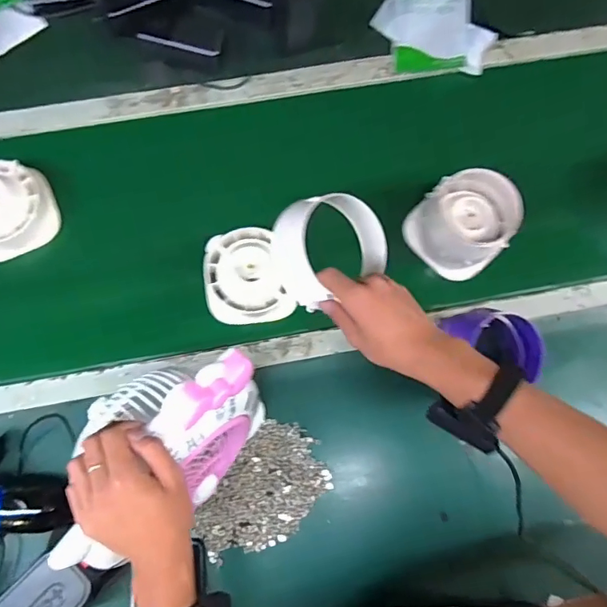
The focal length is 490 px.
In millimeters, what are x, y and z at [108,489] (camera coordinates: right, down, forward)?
(-169, 161, 400)

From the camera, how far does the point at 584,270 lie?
0.888 meters

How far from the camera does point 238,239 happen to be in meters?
0.727

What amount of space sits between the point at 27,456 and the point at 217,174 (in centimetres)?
74.7

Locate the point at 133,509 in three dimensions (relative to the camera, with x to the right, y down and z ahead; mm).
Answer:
(-147, 178, 403)

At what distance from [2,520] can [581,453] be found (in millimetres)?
640

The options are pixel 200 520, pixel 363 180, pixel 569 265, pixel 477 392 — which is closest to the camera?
pixel 477 392

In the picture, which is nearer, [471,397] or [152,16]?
[471,397]

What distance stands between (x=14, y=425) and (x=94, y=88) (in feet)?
1.805

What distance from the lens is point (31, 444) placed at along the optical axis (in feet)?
2.137

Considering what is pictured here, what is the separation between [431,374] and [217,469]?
0.902ft

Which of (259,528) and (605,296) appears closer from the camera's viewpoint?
(259,528)

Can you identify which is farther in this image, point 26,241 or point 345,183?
point 345,183

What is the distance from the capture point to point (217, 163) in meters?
1.154

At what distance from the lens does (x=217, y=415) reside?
19.02 inches

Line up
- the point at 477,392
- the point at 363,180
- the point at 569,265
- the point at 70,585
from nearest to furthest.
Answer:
the point at 477,392
the point at 70,585
the point at 569,265
the point at 363,180

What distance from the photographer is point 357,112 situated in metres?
1.069

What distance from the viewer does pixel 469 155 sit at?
0.969 m

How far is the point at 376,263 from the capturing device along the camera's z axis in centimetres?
57.1

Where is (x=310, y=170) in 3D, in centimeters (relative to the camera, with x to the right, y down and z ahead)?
(1.3, -30.5, 115.7)

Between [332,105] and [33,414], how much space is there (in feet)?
2.772

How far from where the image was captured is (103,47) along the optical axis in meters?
0.800

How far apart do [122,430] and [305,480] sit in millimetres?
317
